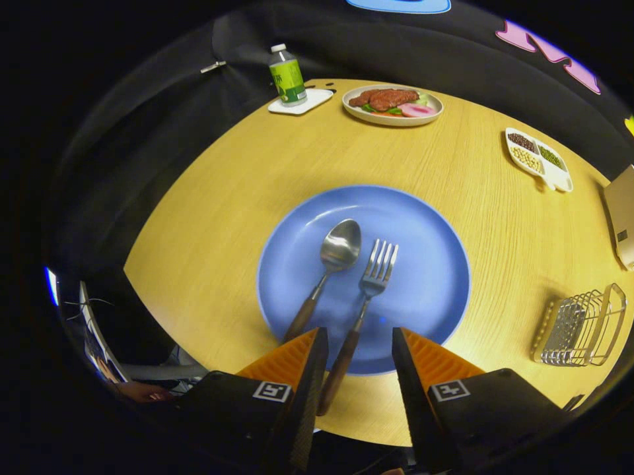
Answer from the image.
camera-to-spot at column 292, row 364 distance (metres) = 0.094
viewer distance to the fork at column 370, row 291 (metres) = 0.202
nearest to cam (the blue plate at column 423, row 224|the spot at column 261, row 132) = blue plate at column 423, row 224
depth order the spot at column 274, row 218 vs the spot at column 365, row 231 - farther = spot at column 274, row 218
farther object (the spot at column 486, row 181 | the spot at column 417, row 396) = spot at column 486, row 181
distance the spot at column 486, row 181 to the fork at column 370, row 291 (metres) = 0.251
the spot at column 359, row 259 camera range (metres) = 0.223
